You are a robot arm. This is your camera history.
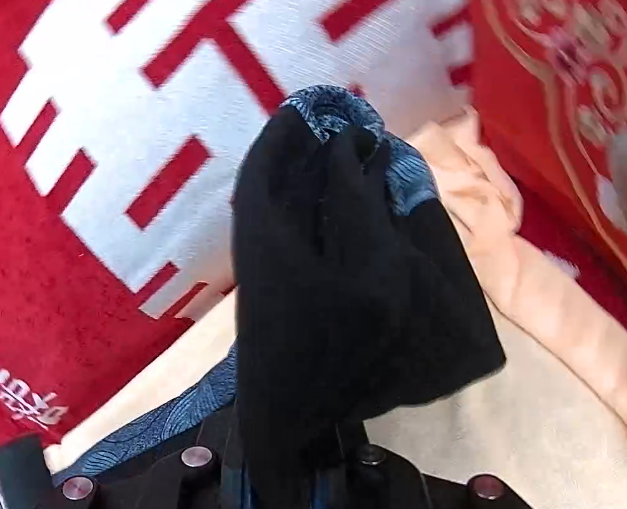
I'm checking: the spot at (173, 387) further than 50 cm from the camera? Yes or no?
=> No.
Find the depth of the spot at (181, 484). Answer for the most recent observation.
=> 6.5 cm.
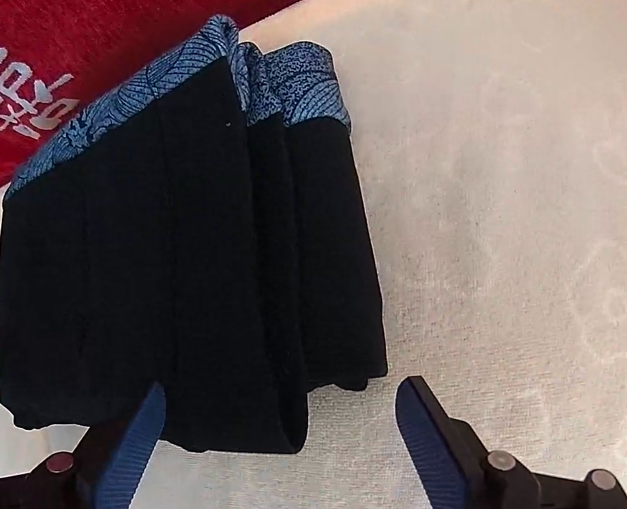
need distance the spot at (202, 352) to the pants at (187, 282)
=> 3.0 cm.
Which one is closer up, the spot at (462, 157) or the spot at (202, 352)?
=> The spot at (202, 352).
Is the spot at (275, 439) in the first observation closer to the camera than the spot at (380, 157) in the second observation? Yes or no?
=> Yes.
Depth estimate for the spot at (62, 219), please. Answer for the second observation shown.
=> 20.0 cm.
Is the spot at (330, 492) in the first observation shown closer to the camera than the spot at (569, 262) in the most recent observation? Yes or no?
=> Yes.
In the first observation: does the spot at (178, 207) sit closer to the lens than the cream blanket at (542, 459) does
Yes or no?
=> No.
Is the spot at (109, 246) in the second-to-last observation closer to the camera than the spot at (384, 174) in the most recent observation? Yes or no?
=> No.
